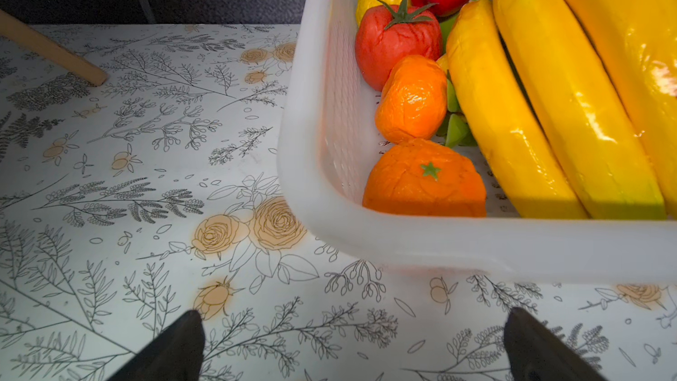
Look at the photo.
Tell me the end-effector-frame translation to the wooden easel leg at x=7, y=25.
Left: 26.5 centimetres, then up: 6.5 centimetres, then forward: 18.2 centimetres

